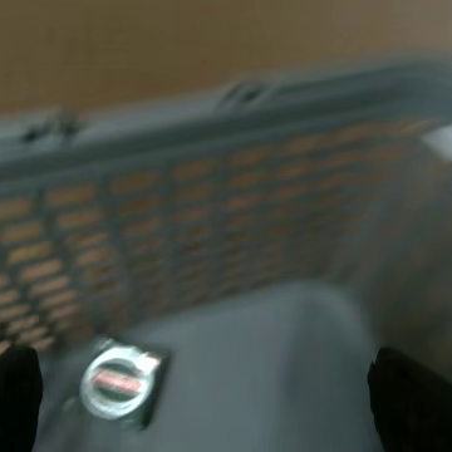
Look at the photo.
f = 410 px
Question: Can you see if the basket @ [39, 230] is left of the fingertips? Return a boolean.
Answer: true

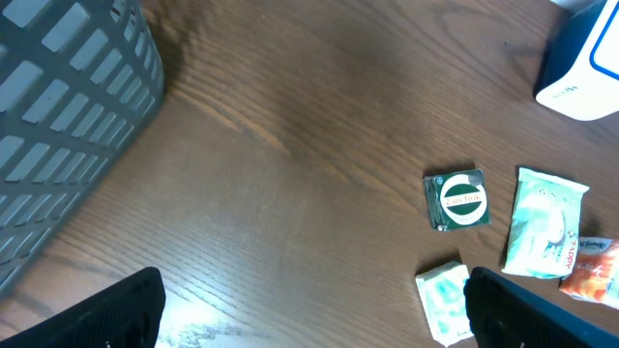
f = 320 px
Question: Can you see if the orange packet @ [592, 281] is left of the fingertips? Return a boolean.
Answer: false

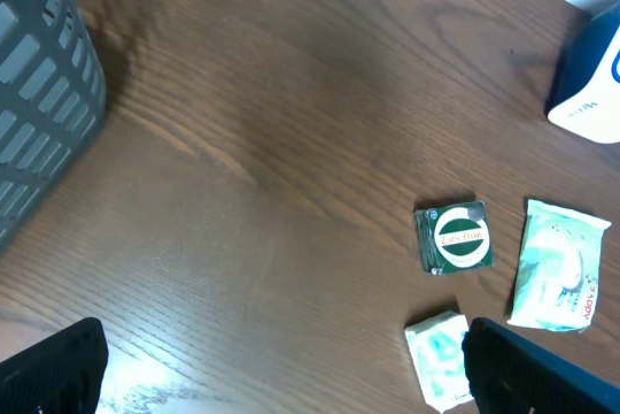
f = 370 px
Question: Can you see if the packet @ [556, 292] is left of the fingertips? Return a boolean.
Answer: false

